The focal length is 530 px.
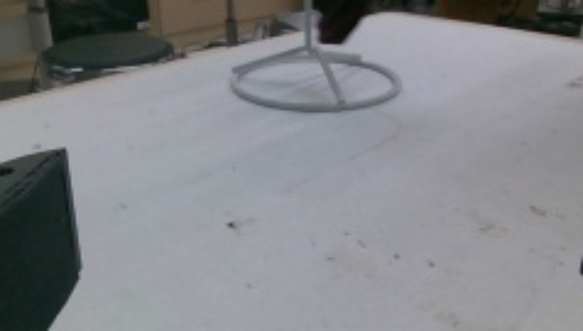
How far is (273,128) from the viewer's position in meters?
0.351

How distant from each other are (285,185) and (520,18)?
7.450ft

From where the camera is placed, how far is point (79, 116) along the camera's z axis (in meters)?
0.370

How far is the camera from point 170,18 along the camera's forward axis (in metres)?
2.848

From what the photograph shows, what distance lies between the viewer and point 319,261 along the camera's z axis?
0.732 feet

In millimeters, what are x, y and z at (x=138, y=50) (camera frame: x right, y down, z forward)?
(-373, -280, 1273)

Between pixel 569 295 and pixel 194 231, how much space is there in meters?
0.155

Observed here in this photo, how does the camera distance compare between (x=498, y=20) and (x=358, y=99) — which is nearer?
(x=358, y=99)

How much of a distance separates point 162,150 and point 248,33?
113.32 inches

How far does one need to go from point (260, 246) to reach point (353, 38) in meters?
0.400

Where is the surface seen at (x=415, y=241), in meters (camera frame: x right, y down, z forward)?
(0.054, 0.033, 0.237)

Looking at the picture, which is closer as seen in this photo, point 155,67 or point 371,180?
point 371,180

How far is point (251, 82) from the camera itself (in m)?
0.439

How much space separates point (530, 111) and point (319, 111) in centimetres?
15.0

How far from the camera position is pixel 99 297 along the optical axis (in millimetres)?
201

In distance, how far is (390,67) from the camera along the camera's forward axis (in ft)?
1.574

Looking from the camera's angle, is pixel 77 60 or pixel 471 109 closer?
pixel 471 109

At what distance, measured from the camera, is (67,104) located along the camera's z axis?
0.390 m

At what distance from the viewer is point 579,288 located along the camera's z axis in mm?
209

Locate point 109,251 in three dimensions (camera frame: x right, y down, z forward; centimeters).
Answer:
(-7.9, 3.7, 22.8)

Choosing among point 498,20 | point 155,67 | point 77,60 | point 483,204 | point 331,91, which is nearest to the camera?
point 483,204

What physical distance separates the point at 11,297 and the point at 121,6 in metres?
2.915

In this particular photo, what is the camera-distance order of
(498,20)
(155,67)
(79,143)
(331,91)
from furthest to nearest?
1. (498,20)
2. (155,67)
3. (331,91)
4. (79,143)
